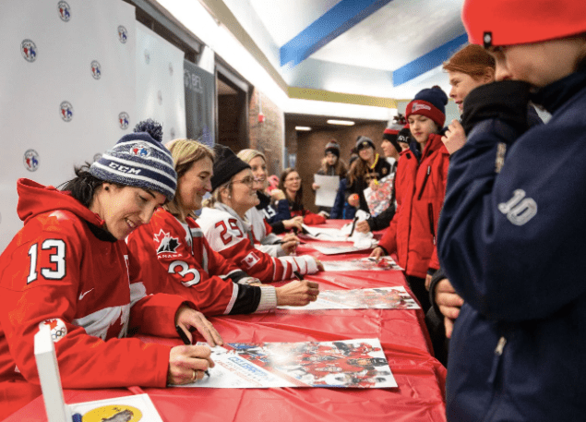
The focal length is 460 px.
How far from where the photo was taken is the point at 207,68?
15.4 ft

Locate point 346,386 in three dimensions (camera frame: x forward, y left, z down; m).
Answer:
(0.98, -0.11, 0.38)

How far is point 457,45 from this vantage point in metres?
8.90

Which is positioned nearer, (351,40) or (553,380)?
(553,380)

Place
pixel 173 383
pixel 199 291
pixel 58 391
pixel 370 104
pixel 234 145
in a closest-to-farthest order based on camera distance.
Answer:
pixel 58 391, pixel 173 383, pixel 199 291, pixel 234 145, pixel 370 104

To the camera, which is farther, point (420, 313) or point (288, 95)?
point (288, 95)

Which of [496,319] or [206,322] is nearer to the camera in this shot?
[496,319]

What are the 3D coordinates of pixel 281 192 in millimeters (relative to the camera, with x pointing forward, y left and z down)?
(4996, 120, -200)

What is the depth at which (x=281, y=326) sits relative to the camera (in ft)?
4.73

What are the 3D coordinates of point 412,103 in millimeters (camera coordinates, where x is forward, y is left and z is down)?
(2502, -647, -581)

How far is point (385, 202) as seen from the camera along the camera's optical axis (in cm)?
385

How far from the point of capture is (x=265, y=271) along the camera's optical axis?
2.18 m

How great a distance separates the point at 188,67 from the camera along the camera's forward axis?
4109mm

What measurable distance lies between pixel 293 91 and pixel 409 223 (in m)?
7.65

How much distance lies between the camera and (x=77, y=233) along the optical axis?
1.14 m

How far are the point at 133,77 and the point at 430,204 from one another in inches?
79.2

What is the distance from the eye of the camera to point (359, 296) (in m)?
1.81

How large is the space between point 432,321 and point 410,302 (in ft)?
0.42

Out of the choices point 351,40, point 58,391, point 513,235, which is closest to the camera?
point 513,235

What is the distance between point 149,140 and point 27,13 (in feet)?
4.03

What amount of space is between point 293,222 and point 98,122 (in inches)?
66.5

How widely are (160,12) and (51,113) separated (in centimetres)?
171

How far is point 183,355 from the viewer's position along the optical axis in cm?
99
